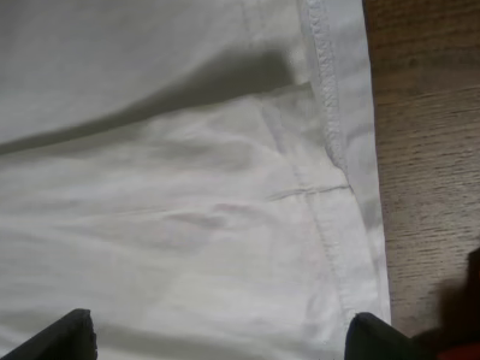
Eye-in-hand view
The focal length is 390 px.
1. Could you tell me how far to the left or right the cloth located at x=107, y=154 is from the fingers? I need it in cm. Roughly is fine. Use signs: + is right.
-5
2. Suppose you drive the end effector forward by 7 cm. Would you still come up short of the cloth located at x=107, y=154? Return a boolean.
true
